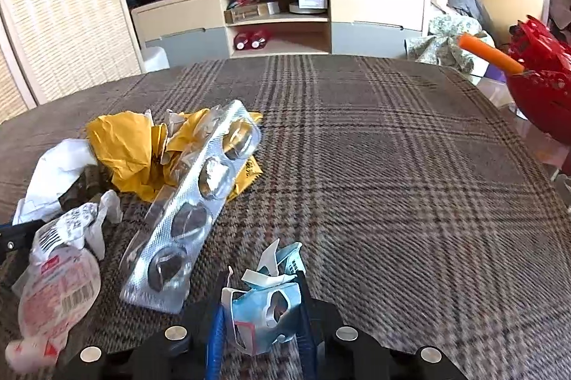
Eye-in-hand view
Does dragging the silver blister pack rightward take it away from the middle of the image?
no
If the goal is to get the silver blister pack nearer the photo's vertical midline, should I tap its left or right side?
left
